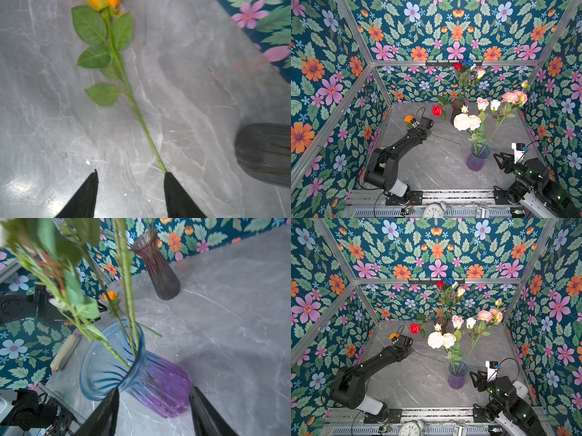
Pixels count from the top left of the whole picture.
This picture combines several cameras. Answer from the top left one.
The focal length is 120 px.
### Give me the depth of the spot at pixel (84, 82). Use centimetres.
Roughly 16.8 centimetres from the viewpoint.

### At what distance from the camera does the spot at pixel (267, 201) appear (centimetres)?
Close to 29.0 centimetres.

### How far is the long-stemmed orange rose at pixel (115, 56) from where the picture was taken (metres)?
0.184 metres or so.

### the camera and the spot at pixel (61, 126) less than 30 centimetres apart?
yes

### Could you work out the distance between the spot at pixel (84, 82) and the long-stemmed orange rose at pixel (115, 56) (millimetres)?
Close to 59 millimetres.

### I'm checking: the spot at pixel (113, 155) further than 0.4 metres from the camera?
no

